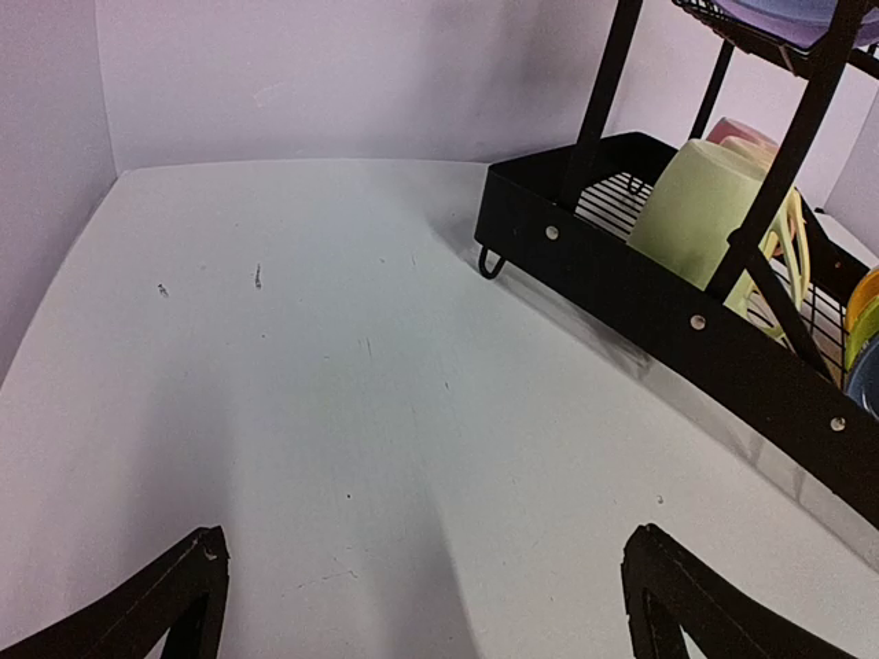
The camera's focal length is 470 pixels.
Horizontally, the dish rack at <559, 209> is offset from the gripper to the right.
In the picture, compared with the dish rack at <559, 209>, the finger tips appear lower.
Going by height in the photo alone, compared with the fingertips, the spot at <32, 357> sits higher.
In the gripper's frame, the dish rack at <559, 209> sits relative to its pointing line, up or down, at 0.037 m up.
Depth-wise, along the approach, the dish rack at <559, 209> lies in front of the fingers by 0.194 m.
